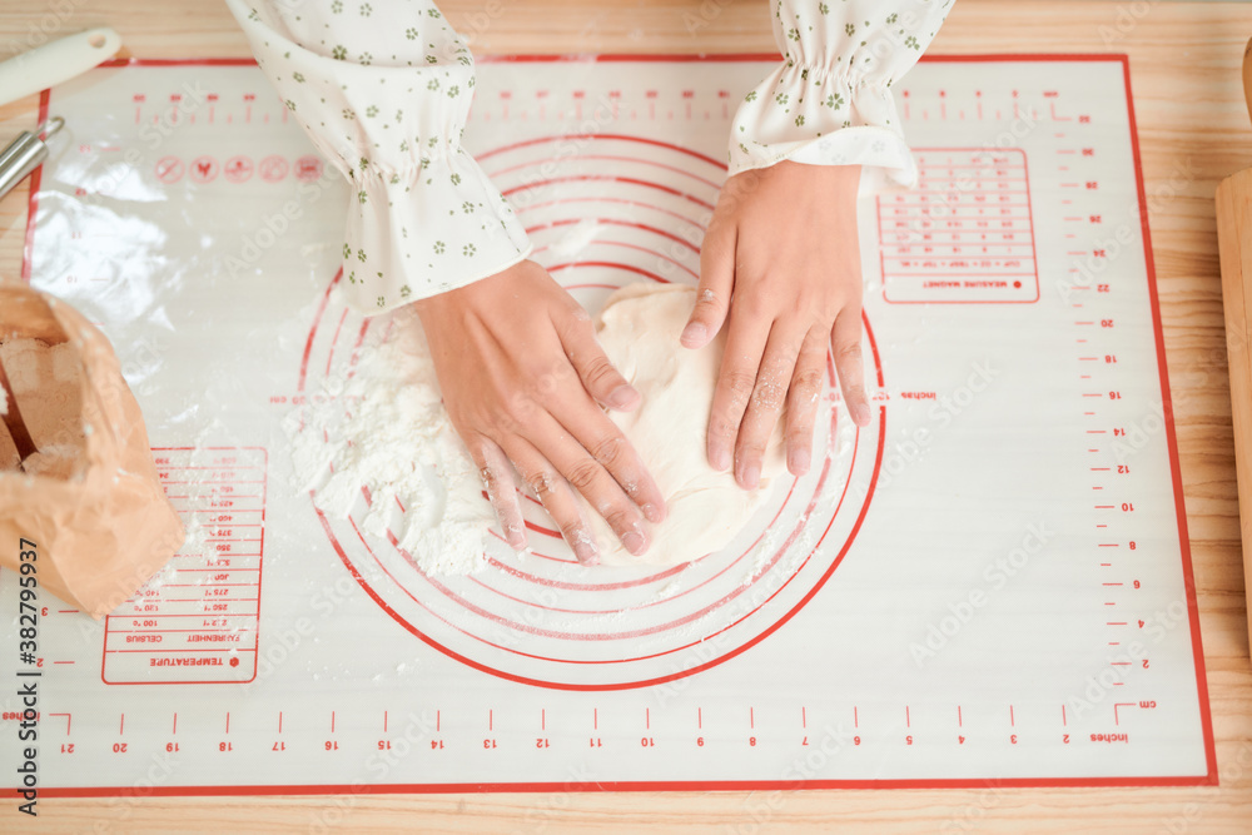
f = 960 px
**Question:** Is it the point at column 589, row 425 or the point at column 246, row 97 that's farther from the camera? Tell me briefly.
**Answer:** The point at column 246, row 97 lies farther out.

**Question:** does the raw dough sit further than 0.3 m away from the lens
(yes/no)
**Answer:** Yes

**Question:** What's the z-distance of the point at column 244, row 704 from the camera (m)? Tell me briefly.
**Answer:** 0.480 m.

**Question:** I want to know how far the point at column 589, row 425 is from the point at column 244, row 704. Measure in m. Tell me briefly.
**Answer:** I'd say 0.221 m.

**Question:** what is distance of the point at column 1149, row 447 to the camera
Measure in m. Tell me briefly.
**Answer:** 0.518 m or so.

**Question:** Determine the distance from the raw dough near column 674, row 428 to the point at column 1149, row 447. Measure in m. Tell me briefly.
**Answer:** About 0.259 m, straight-line.

